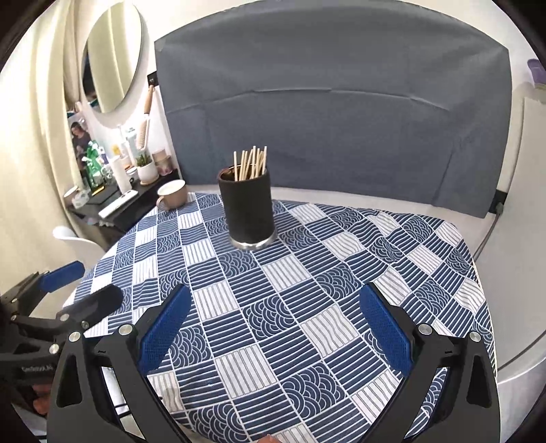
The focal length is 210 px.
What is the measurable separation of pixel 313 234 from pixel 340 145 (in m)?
0.262

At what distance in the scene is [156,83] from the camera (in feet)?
1.824

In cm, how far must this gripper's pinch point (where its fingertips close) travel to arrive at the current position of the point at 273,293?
25.7

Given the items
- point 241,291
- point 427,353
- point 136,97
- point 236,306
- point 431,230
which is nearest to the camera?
point 427,353

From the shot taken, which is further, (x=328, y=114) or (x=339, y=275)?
(x=328, y=114)

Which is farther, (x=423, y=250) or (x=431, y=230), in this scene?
(x=431, y=230)

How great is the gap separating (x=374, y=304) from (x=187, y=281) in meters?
0.396

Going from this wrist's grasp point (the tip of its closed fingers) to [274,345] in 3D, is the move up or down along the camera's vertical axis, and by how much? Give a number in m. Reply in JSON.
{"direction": "down", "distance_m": 0.148}

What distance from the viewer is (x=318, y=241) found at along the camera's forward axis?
474 millimetres

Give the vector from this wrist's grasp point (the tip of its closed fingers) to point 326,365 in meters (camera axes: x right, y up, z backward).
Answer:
(0.079, -0.169, -0.125)

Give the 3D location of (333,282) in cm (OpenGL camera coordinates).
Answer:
(11.6, -10.5, -37.6)

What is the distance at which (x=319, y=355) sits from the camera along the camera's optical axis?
0.269 meters

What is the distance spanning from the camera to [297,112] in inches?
20.11

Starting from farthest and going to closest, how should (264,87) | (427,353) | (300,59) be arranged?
1. (264,87)
2. (300,59)
3. (427,353)

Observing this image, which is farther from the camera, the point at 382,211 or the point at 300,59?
the point at 382,211

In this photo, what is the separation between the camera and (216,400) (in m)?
0.218

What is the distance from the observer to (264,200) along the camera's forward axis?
0.425m

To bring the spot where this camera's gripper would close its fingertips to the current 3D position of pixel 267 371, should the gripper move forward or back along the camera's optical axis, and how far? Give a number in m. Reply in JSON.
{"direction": "forward", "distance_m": 0.126}

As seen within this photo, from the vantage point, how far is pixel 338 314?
1.057ft

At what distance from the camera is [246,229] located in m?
0.447

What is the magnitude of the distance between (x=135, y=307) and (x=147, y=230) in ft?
0.928

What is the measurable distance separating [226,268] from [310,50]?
0.575 meters

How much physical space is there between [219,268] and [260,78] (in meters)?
0.507

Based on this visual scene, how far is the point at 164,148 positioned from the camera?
2.411 feet

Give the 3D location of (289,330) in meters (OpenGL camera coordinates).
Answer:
(0.028, -0.168, -0.309)

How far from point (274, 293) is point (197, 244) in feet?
0.794

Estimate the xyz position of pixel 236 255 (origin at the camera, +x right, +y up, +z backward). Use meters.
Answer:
(-0.080, -0.063, -0.461)
